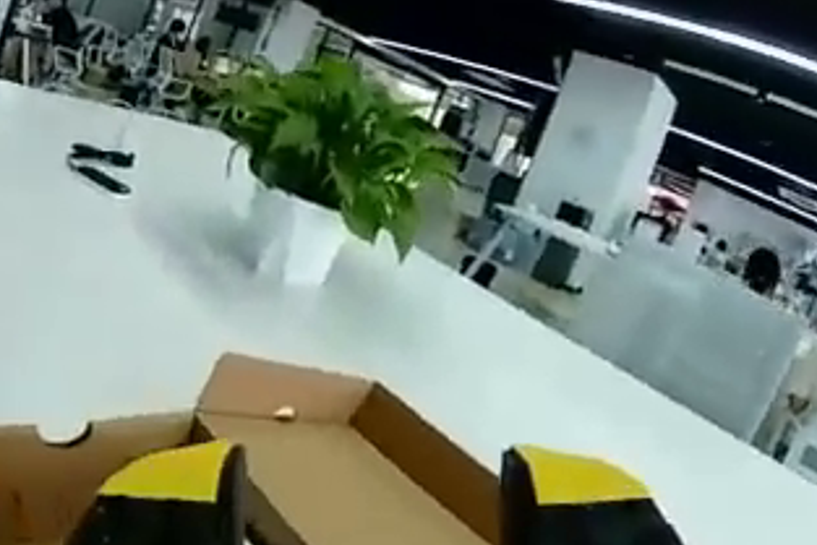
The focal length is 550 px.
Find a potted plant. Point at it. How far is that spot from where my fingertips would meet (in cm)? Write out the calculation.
Where the fingertips would meet: pixel (401, 428), depth ≈ 12.8 cm
Potted plant: pixel (324, 165), depth ≈ 71.1 cm
Forward = object depth - fingertip depth = 71.1 - 12.8 = 58.3 cm
Right of the fingertips ≈ -5.1 cm
Down from the fingertips ≈ -10.5 cm
Total distance = sqrt(forward^2 + right^2 + down^2) = sqrt(58.3^2 + (-5.1)^2 + (-10.5)^2) = 59.5 cm
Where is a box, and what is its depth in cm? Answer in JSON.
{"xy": [364, 533], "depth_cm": 24.5}
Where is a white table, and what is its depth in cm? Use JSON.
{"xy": [155, 298], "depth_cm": 58.1}
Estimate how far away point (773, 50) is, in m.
2.97
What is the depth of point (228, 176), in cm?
131.2
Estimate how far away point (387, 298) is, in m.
0.89
